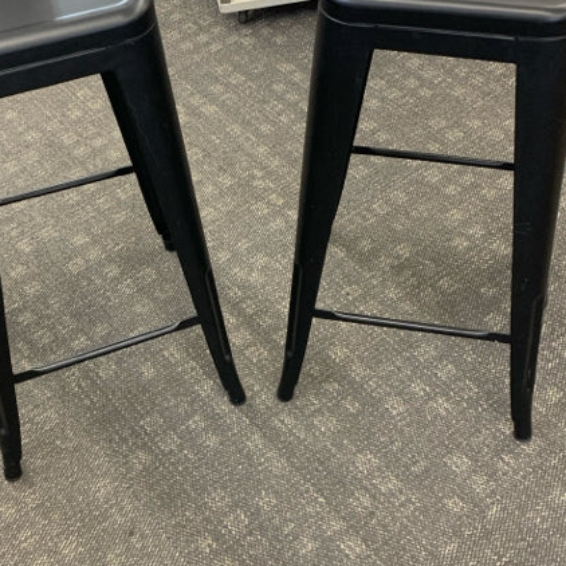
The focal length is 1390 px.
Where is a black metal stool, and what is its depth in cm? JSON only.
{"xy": [11, 20], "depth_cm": 178.7}
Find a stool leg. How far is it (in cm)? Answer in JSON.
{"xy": [538, 204], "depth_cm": 187.6}
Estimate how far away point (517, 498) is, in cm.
210.1
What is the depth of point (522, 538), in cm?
206.3
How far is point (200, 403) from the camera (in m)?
2.243
